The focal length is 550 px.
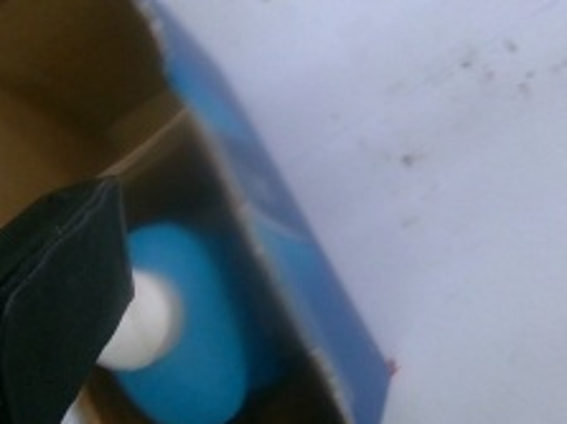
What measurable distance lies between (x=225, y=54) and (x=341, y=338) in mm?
228

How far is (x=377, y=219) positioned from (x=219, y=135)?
15.7 centimetres

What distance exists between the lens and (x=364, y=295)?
14.20 inches

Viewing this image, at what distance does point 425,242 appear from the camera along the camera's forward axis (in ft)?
1.171

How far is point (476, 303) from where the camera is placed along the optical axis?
13.71 inches

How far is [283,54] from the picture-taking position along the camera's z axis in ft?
1.266

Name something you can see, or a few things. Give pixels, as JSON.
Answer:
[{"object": "white cap", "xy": [143, 321]}, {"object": "box", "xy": [275, 247]}]

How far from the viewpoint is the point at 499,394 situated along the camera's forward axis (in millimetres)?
342

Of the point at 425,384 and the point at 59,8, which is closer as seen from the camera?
the point at 59,8

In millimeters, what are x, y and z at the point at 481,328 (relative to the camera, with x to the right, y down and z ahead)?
(126, 74, 347)

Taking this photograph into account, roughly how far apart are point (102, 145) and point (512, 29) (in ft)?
0.954

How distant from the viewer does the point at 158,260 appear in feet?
0.725

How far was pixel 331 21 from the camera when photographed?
1.247 ft

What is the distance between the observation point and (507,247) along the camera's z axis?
13.64 inches

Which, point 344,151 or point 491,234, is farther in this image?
point 344,151

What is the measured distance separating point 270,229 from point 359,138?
15.2cm

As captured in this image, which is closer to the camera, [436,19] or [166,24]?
[166,24]

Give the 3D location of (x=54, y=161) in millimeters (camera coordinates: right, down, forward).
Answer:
(-126, -28, 310)
